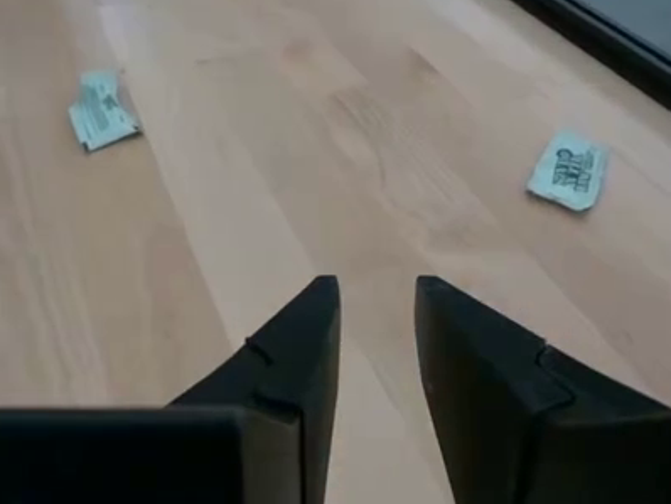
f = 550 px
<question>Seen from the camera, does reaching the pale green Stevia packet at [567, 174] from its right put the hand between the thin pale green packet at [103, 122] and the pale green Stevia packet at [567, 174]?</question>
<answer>no</answer>
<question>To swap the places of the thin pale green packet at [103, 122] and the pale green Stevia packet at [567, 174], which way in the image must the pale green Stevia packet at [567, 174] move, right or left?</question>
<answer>left</answer>
